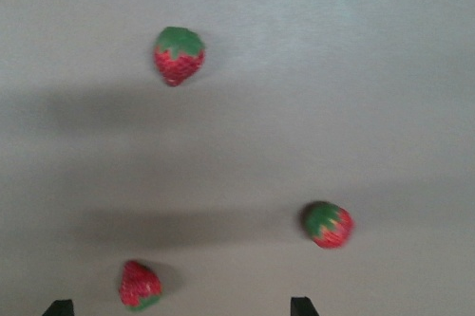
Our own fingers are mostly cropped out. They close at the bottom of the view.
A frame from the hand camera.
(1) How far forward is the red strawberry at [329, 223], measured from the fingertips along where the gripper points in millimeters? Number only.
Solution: 89
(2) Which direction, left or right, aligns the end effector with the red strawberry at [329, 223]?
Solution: right
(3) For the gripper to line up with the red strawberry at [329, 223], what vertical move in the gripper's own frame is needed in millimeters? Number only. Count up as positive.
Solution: +14
